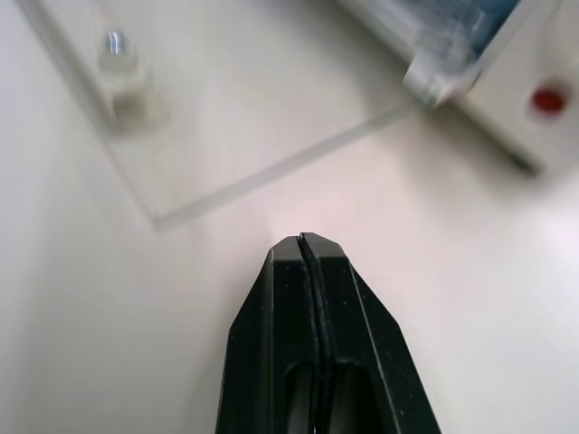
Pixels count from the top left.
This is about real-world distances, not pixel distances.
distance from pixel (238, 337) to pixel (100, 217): 9 centimeters.
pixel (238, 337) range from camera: 6 centimeters.
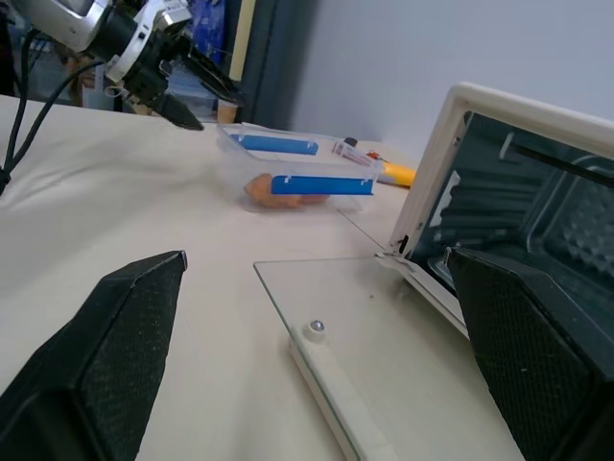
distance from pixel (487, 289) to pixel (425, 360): 21 centimeters.
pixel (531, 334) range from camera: 7 centimeters.
